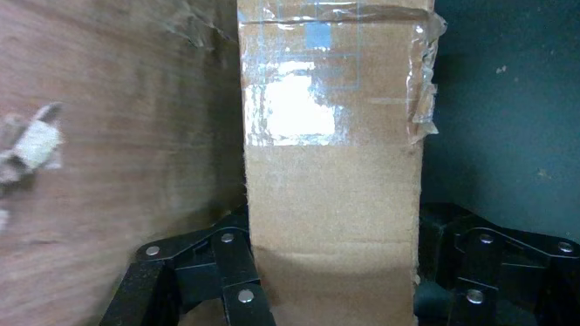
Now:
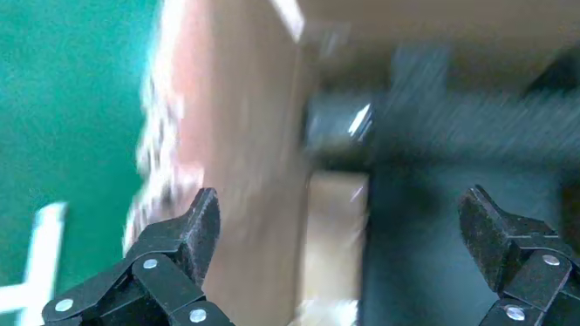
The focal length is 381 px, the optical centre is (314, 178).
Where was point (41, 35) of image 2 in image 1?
out of view
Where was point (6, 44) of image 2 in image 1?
out of view
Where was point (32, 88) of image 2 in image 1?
out of view
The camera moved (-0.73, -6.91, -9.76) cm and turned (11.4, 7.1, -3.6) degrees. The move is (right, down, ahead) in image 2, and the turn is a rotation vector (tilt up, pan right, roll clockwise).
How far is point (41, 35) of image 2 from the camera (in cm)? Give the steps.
Same point in image 1: out of view, so can't triangulate
Estimated depth: about 39.4 cm
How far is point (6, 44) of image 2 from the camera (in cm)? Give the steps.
Same point in image 1: out of view, so can't triangulate
Estimated depth: about 40.0 cm
